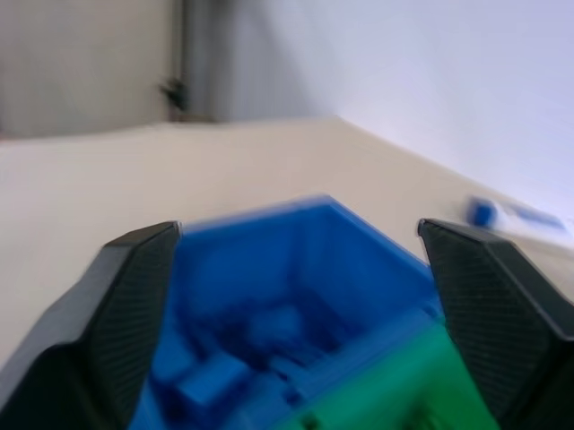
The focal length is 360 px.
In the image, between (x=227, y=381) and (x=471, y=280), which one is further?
(x=227, y=381)

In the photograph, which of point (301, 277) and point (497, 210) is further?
point (497, 210)

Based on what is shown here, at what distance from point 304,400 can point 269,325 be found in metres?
0.133

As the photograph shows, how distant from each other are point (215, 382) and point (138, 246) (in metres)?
0.139

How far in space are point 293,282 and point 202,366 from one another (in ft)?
0.324

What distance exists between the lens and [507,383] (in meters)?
0.066

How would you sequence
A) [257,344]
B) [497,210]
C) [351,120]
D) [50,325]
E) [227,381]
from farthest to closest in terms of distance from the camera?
1. [351,120]
2. [497,210]
3. [257,344]
4. [227,381]
5. [50,325]

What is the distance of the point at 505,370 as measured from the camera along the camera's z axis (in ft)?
0.217

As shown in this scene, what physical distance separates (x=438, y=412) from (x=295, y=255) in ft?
0.421

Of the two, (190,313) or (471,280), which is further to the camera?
(190,313)

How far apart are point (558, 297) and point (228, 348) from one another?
20.3 centimetres

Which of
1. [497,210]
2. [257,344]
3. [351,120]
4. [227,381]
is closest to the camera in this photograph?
[227,381]

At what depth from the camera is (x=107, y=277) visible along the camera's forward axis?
0.064 m

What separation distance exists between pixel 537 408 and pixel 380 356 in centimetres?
9.4

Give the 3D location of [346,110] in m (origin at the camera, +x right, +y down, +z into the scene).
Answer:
(0.141, -0.229, 0.782)

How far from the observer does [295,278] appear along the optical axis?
10.64 inches

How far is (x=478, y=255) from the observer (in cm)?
7.3

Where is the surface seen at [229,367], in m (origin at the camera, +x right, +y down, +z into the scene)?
(-0.030, 0.086, 0.197)

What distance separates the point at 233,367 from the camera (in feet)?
0.650

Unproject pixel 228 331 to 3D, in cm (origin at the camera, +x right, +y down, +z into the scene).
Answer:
(-3.7, 8.0, 23.9)

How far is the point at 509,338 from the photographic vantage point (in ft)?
0.213

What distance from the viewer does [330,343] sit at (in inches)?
9.79

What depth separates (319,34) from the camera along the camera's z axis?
78.7 cm
